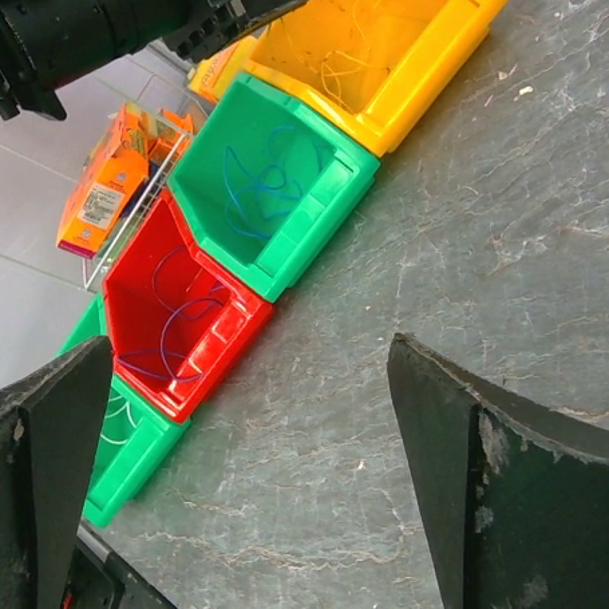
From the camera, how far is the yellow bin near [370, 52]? 445mm
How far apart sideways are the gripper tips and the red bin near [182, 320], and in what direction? 66mm left
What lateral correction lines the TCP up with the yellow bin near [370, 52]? 104mm right
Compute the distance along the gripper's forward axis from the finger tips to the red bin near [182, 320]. 221mm
